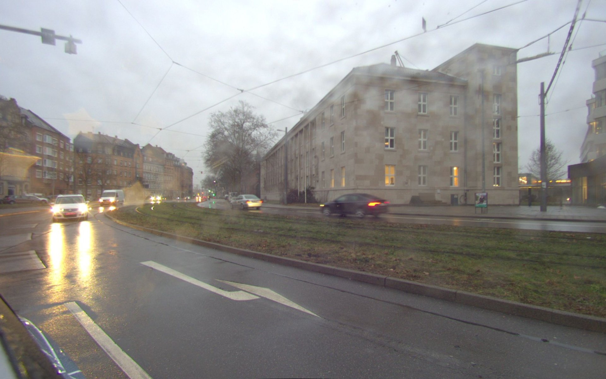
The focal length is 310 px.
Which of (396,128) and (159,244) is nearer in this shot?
(159,244)

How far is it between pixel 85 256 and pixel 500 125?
3574cm

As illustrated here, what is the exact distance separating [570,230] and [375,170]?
753 inches

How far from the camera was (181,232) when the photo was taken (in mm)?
11308

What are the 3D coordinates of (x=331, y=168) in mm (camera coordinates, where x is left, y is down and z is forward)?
(-3704, -2170, 35450)

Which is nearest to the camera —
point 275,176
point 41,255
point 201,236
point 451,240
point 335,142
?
point 41,255

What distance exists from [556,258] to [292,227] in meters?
8.69

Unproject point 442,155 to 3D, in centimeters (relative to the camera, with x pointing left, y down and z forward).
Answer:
(-1425, -318, 3122)

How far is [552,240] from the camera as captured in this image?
29.9 feet

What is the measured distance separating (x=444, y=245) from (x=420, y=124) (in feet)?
82.6

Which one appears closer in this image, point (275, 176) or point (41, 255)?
point (41, 255)

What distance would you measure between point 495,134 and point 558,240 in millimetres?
26287

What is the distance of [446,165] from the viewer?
3139 centimetres

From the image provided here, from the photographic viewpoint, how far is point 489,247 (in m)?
8.07

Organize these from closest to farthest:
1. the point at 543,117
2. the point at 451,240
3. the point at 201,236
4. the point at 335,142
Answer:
the point at 451,240 → the point at 201,236 → the point at 543,117 → the point at 335,142

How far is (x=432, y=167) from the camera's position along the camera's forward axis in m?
31.0

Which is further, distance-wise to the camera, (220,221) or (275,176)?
(275,176)

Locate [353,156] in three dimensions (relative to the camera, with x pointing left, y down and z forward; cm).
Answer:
(-514, -286, 2935)

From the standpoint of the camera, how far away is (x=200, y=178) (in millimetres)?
59200

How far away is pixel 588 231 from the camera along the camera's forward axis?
34.6 ft

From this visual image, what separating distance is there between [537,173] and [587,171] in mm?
29760

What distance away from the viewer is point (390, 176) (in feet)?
98.7

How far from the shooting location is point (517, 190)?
103 feet
